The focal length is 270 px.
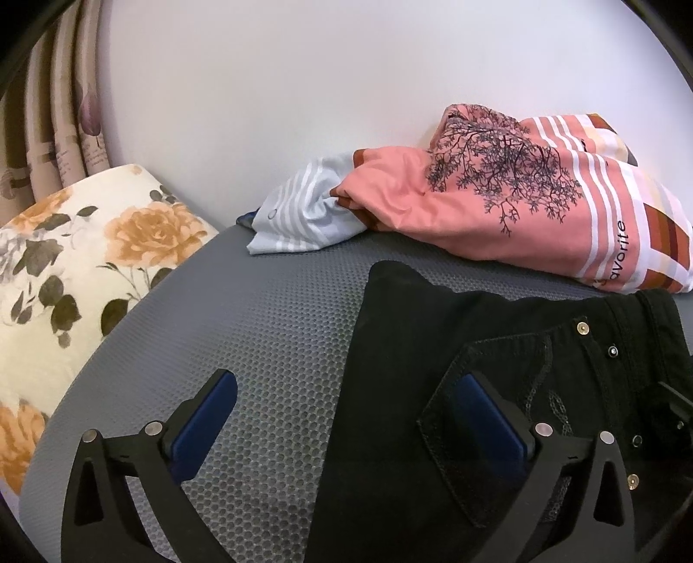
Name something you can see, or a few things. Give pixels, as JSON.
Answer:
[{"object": "floral pillow", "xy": [78, 269]}]

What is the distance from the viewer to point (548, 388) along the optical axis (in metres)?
0.109

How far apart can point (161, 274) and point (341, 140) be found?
337 millimetres

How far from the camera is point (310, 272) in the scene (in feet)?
0.905

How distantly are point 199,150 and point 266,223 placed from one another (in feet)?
0.963

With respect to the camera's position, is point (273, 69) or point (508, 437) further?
point (273, 69)

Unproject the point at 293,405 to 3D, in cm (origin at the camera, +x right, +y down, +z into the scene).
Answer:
(-3.5, 7.2, 15.8)

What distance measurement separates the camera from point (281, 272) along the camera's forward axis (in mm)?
283

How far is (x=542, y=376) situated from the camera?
0.116 m

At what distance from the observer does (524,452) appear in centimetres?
5.6

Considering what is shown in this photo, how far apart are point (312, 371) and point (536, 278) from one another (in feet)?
0.791

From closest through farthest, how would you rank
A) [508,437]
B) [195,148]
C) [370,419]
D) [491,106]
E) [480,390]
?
1. [508,437]
2. [480,390]
3. [370,419]
4. [491,106]
5. [195,148]

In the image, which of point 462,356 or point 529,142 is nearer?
point 462,356

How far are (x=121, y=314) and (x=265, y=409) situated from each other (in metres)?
0.251

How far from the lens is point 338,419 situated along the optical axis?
11.7cm

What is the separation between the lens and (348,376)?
13.4 centimetres

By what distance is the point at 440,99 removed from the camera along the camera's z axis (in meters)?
0.291

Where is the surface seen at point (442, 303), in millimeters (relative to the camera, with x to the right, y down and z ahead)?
(61, 6, 165)
